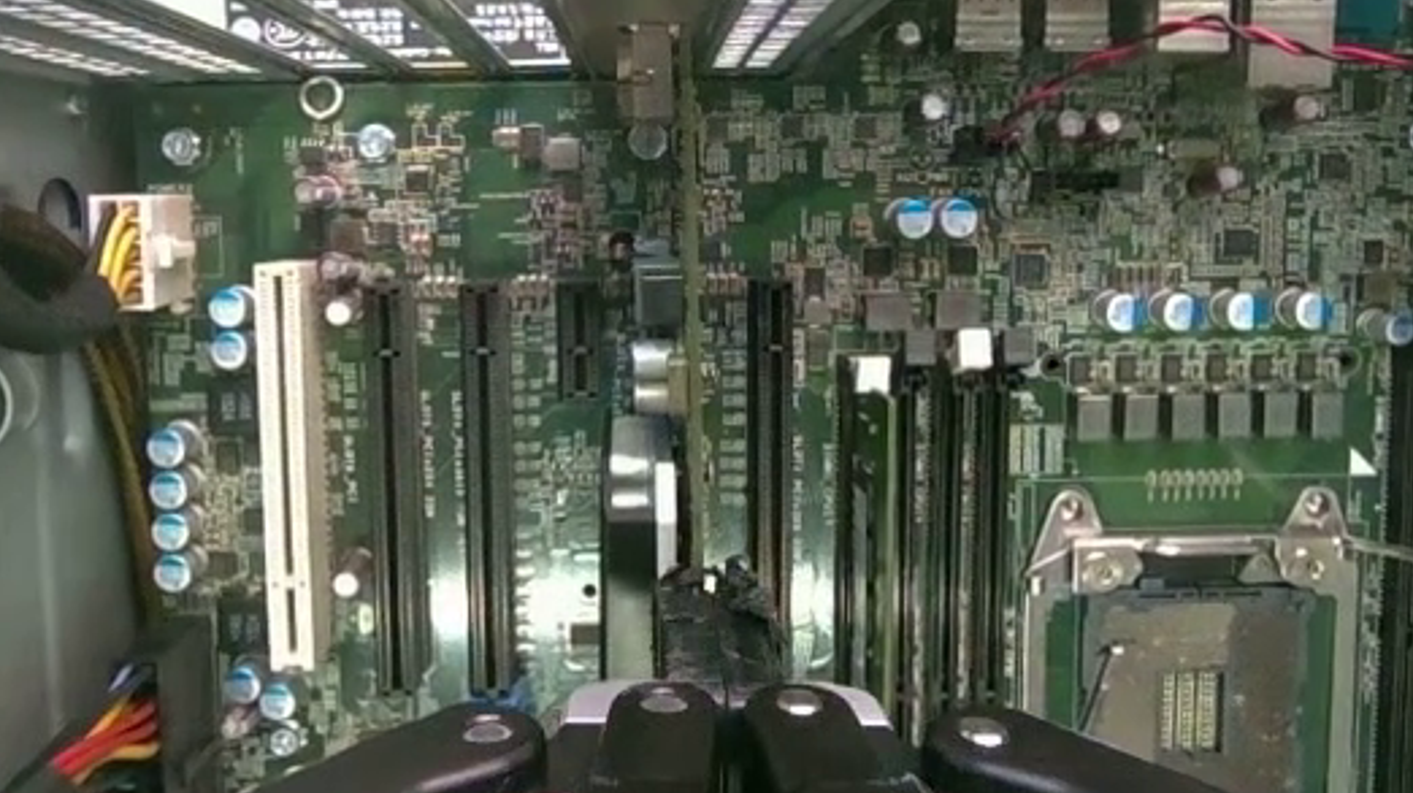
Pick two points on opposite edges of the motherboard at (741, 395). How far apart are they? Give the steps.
True span ≈ 27.3 cm
Opposite edges: (150, 371), (1386, 422)
Span in pixels = √((1386 - 150)² + (422 - 371)²) = 1237 px
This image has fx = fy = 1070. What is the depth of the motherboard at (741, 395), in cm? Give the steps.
Depth = focal length · true span / span in pixels = 1070 · 27.3 / 1237 = 23.6 cm
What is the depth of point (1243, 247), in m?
0.231
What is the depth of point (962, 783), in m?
0.096
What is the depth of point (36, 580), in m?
0.202
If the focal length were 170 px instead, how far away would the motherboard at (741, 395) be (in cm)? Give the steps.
Depth = focal length · true span / span in pixels = 170 · 27.3 / 1237 = 3.8 cm
